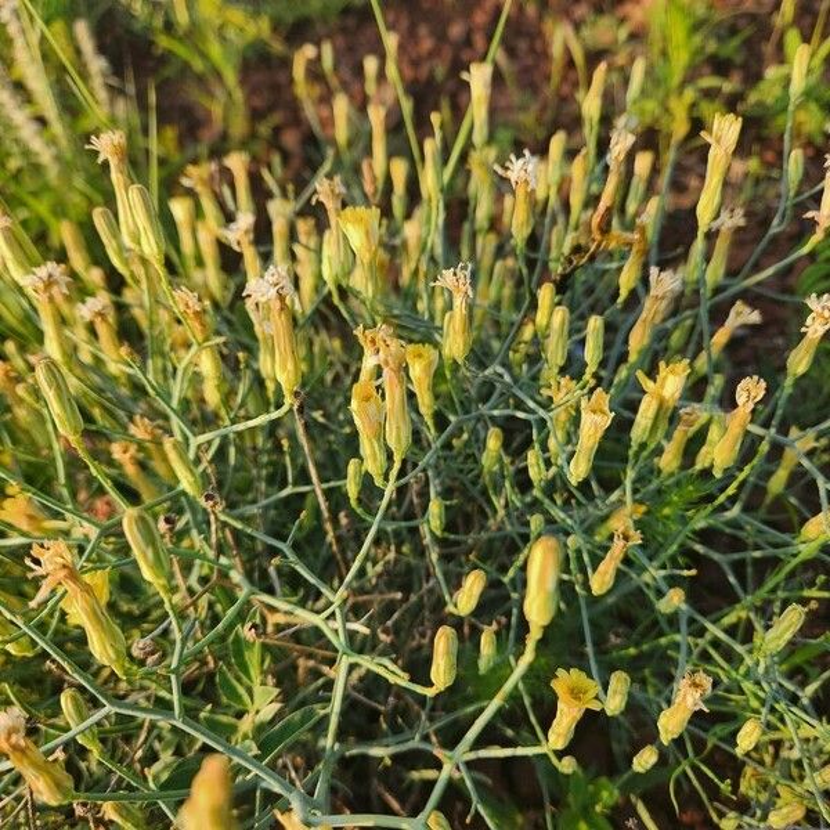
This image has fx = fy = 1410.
Going straight from the flower head near (576, 689) to the dried flower head near (271, 287) covers 76 millimetres.
A ruler laid along the flower bud near (370, 428) would read about 16 millimetres.
The distance between the lens and the flower bud near (370, 428) is 208 millimetres.
Along the camera's viewing axis, the dried flower head near (271, 287) is 218 millimetres out.
